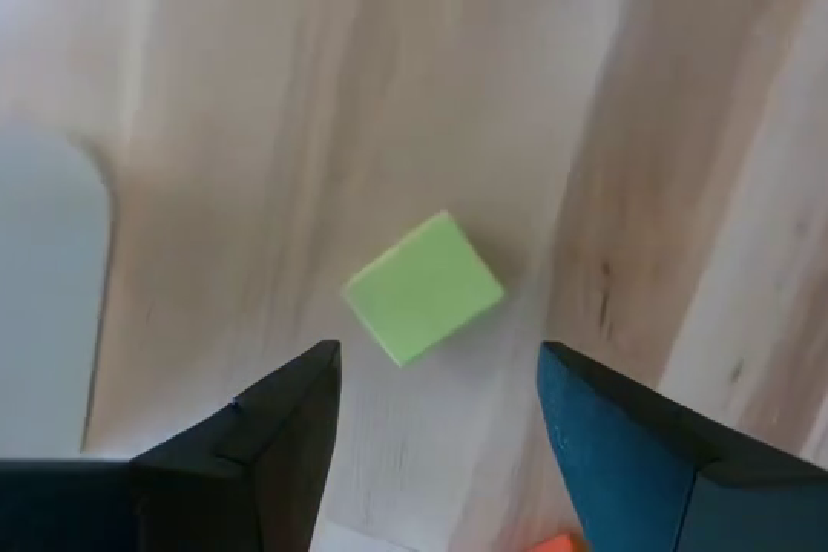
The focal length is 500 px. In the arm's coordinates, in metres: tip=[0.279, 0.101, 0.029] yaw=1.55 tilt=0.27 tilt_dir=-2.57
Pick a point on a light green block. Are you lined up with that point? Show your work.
Light green block: at (427, 285)
Going straight down, the gripper lands at: (455, 337)
Gap right in the picture ≈ -0.007 m
Gap up in the picture ≈ 0.014 m
Picture right, in the arm's axes = (cos(yaw), sin(yaw)) = (cos(1.55), sin(1.55)) = (0.021, 1.000)
Picture up, in the arm's axes = (-sin(yaw), cos(yaw)) = (-1.000, 0.021)
Move = gap right × picture right + gap up × picture up = -0.007 × (0.021, 1.000) + 0.014 × (-1.000, 0.021) = (-0.014, -0.007) m
Goal = tip + move = (0.279, 0.101) + (-0.014, -0.007) = (0.265, 0.094) m
Distance to move = √((-0.014)² + (-0.007)²) = 0.016 m
Lined up (within 0.02 m)? 0.016 < 0.02, so yes
